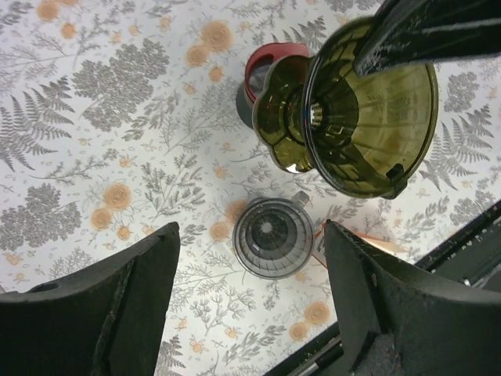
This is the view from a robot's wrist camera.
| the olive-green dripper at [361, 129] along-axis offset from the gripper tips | 10.6 cm. |
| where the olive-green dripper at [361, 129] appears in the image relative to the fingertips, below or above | Above. |
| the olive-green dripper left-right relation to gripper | Right. |
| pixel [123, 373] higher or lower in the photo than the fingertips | Lower. |
